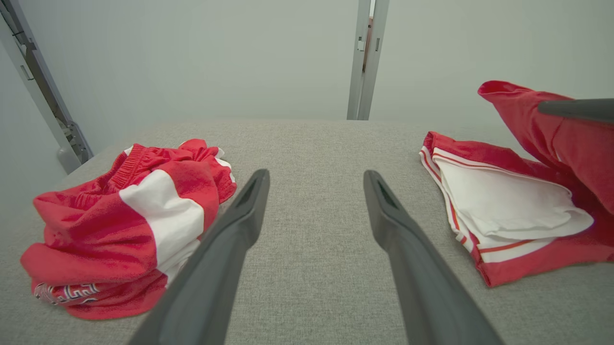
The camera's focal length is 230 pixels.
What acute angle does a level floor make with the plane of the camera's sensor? 48 degrees
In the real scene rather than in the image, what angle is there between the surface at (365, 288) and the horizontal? 0 degrees
